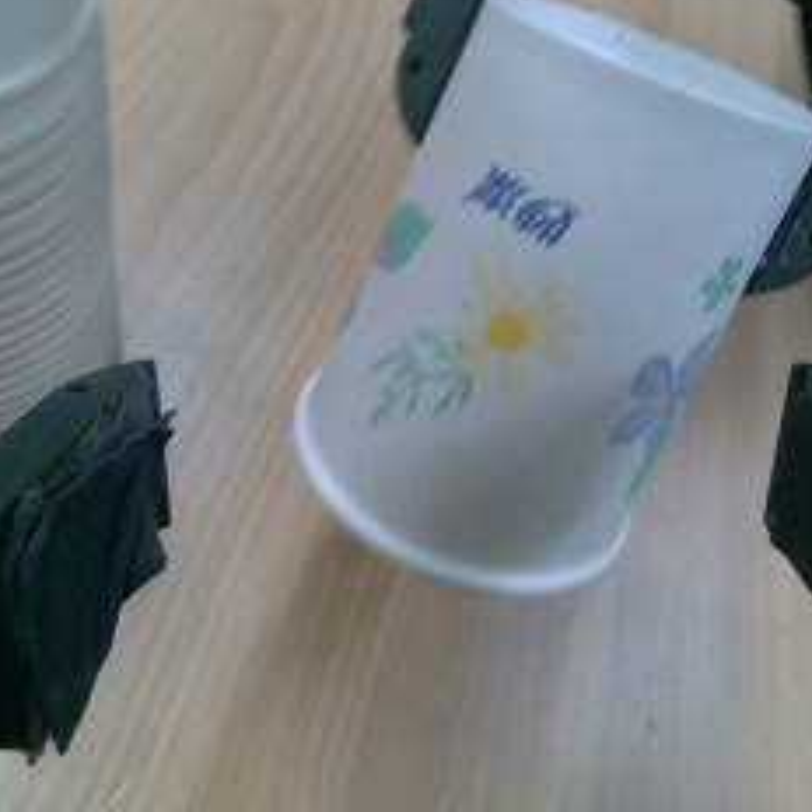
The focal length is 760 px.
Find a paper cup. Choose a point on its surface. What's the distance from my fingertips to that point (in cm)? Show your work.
Where the fingertips would meet: pixel (456, 442), depth ≈ 11.4 cm
Paper cup: pixel (610, 166), depth ≈ 9.5 cm
Forward = object depth - fingertip depth = 9.5 - 11.4 = -1.9 cm
Right of the fingertips ≈ 1.8 cm
Down from the fingertips ≈ -3.6 cm
Straight-line distance = √(forward² + right² + down²) = √((-1.9)² + 1.8² + (-3.6)²) = 4.5 cm
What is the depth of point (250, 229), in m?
0.243
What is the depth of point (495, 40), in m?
0.100
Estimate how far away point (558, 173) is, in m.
0.097
